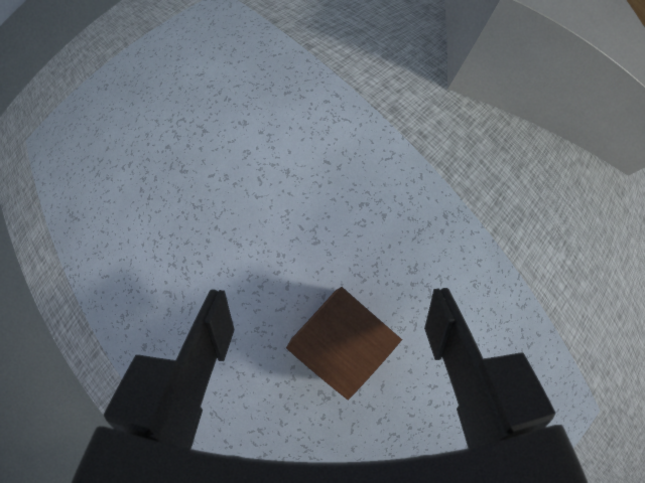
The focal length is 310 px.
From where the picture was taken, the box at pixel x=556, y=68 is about 13.8 cm away.
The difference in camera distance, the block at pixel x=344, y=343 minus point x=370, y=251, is -4.5 cm.
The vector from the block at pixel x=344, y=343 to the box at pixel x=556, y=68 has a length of 21.5 cm.
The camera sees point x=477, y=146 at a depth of 19.1 cm.
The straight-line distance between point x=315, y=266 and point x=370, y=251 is 3.2 cm.
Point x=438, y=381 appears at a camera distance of 15.7 cm.
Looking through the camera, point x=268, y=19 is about 21.0 cm away.
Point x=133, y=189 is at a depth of 17.4 cm.
